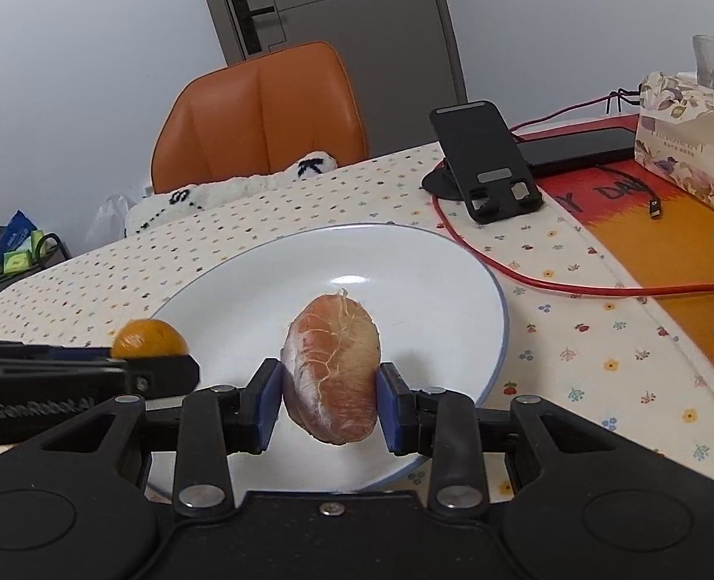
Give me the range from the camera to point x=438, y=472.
67mm

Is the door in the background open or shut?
It is shut

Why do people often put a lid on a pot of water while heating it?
So it boils faster

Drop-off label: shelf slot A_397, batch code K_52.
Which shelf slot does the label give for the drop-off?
The label gives shelf slot A_397.

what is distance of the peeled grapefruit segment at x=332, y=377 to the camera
125mm

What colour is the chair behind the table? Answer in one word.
Orange

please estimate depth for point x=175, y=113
804mm

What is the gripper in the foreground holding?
A peeled piece of citrus fruit

